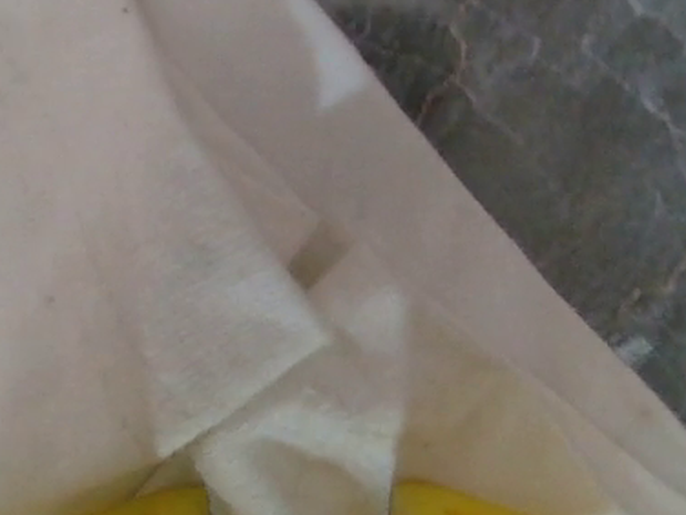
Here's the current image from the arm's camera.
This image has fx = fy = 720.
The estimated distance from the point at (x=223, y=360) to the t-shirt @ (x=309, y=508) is 2 centimetres.
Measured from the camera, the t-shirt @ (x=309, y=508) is 9 centimetres away.
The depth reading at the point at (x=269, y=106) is 8 centimetres.
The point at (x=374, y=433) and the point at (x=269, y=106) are 4 centimetres apart.
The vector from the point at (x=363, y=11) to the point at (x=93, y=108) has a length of 3 centimetres.
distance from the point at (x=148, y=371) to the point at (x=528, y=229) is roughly 5 centimetres
